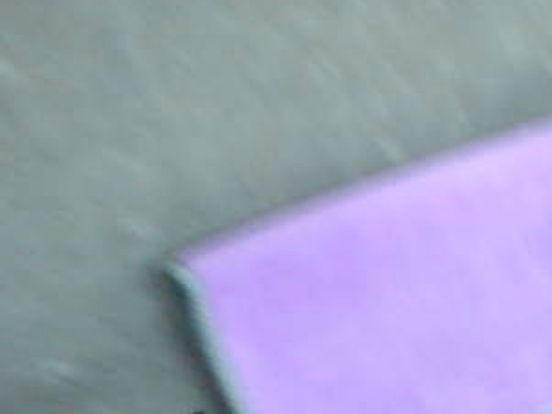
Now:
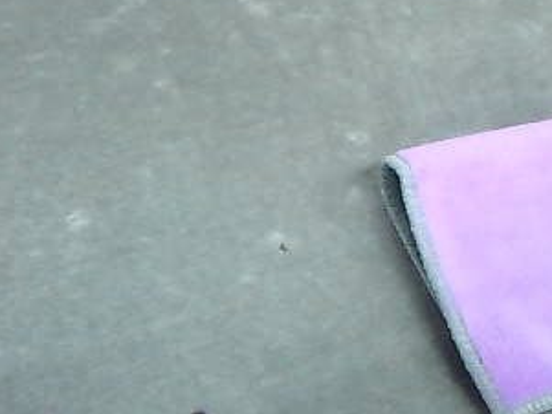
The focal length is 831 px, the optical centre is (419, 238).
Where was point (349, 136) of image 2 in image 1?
[131, 228]
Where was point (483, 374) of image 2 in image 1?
out of view
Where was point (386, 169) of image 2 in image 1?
[173, 281]
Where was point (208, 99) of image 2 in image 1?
out of view
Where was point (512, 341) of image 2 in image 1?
out of view
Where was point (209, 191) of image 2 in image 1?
out of view
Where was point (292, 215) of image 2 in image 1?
[68, 341]
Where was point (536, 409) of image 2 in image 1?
out of view
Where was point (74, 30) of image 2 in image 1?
out of view
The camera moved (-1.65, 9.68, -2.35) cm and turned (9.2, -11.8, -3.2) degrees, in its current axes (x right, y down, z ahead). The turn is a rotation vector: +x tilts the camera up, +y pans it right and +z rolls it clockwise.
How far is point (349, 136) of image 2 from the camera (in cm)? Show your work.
Same point in image 1: (131, 228)
Lens distortion: small
Without the rotation = (131, 228) rotated by (-9.2, 11.8, 3.2) degrees = (308, 349)
Shift in y = 349 - 136 = 213 px
Pixels from centre = 349 - 238 = 111 px
Depth = (focal length * move down - pixels from centre * move ahead) / shift = (831 * 9.68 - 111 * (-2.35)) / 213 = (8044.08 - (-260.85)) / 213 = 8304.93 / 213 = 39.0 cm
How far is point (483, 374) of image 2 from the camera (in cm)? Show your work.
Same point in image 1: out of view, so can't triangulate
Depth by eye ~ 32.8 cm
